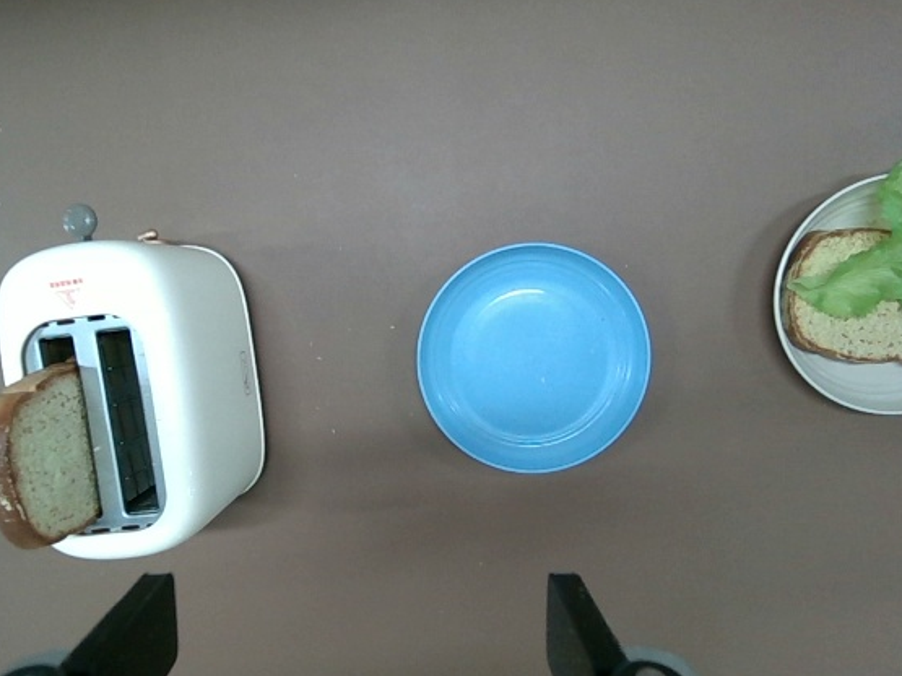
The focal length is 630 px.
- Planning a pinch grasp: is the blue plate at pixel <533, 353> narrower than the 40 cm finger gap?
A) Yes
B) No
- A
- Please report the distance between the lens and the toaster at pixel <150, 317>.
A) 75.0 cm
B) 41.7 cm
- B
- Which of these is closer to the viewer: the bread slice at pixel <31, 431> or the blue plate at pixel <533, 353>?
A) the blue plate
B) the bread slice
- B
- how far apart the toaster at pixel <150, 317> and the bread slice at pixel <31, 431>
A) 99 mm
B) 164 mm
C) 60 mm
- A
